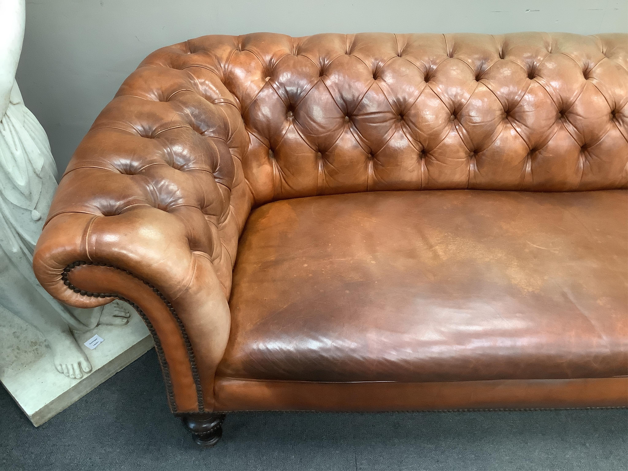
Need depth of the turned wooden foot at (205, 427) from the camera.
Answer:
4.2 ft
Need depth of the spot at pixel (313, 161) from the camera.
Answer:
4.9 ft
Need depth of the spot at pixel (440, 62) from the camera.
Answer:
4.8 ft
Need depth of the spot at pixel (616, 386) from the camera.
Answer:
4.0 ft
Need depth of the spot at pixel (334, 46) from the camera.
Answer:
4.8 ft
